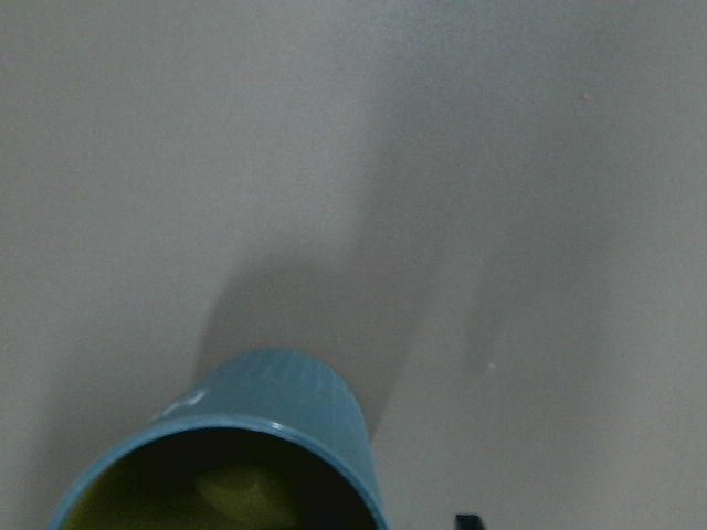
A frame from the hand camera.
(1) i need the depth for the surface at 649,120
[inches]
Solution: 8.5 inches
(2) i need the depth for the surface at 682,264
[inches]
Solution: 8.5 inches
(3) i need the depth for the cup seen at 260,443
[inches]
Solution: 8.3 inches
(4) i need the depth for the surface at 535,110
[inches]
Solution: 8.4 inches
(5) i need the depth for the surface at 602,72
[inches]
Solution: 8.4 inches
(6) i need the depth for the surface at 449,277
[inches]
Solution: 8.4 inches
